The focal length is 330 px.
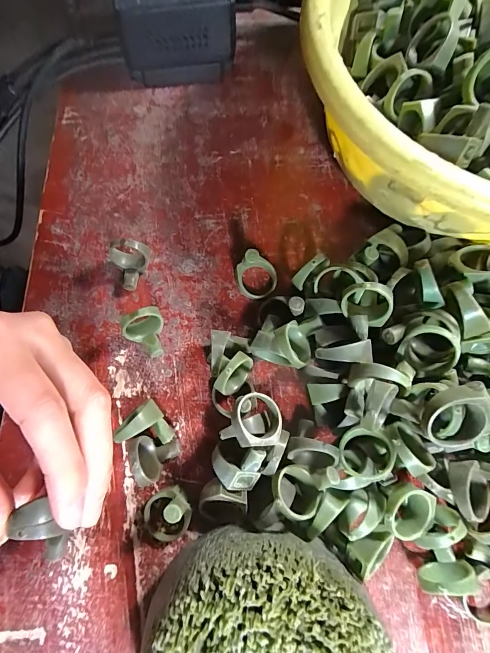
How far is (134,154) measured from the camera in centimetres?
23.1

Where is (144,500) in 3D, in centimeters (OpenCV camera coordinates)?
(-5.5, 9.4, 16.9)

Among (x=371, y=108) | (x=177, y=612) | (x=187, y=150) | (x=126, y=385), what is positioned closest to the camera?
(x=177, y=612)

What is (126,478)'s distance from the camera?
0.172 meters

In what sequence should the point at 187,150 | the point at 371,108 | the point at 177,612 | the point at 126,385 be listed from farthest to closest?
the point at 187,150 > the point at 126,385 > the point at 371,108 > the point at 177,612

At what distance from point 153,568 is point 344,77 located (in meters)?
0.256

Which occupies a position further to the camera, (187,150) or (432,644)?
(187,150)

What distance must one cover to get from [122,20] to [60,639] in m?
0.356

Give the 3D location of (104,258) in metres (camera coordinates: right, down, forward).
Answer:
(-0.093, -0.044, 0.207)

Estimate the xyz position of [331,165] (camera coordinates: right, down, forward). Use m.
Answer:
(0.058, -0.112, 0.235)

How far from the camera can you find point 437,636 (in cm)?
16.1

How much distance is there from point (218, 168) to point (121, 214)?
3.02 inches

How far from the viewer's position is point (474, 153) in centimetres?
16.6

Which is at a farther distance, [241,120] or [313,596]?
[241,120]

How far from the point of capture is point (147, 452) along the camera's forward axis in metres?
0.169

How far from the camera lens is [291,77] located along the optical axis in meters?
0.262

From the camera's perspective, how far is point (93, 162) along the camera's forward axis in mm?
228

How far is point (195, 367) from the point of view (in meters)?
0.191

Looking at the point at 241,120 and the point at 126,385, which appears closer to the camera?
the point at 126,385

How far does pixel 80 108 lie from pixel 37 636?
0.330 metres

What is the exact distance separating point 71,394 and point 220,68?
25.7 cm

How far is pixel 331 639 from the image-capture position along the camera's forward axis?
12.1 cm

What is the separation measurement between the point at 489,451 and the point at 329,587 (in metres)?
0.101
